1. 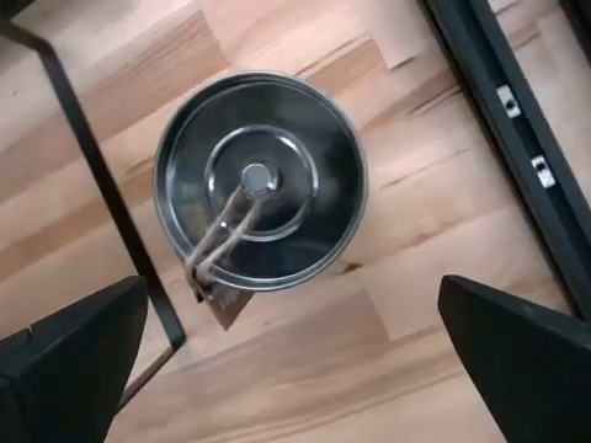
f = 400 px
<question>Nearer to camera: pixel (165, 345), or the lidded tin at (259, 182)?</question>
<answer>The lidded tin at (259, 182)</answer>
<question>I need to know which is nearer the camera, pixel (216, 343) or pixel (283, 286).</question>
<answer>Pixel (283, 286)</answer>
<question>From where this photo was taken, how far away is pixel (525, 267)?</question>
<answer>22.3 centimetres</answer>
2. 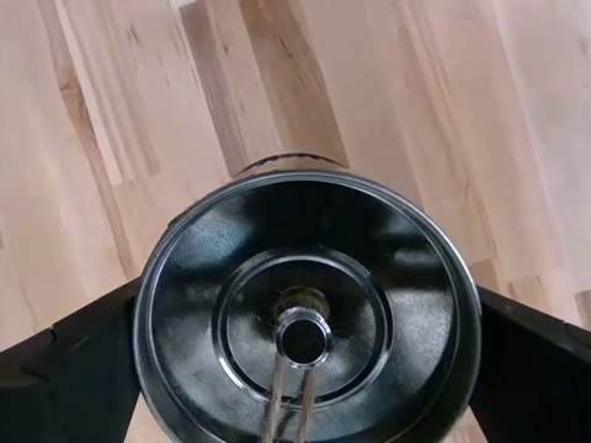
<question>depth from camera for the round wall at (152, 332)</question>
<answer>8.3 centimetres</answer>
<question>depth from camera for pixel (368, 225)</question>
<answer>8.4 centimetres</answer>
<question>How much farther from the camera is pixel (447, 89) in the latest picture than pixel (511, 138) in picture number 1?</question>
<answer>11.3 centimetres</answer>
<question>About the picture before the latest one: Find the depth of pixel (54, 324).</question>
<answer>7.1 centimetres</answer>
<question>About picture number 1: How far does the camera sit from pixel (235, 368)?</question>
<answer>24.7 centimetres</answer>
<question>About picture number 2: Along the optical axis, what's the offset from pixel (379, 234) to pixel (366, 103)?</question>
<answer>22.3 centimetres</answer>
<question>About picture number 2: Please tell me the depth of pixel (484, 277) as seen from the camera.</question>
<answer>31.7 centimetres</answer>
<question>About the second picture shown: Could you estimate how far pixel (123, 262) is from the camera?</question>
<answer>29.9 centimetres</answer>
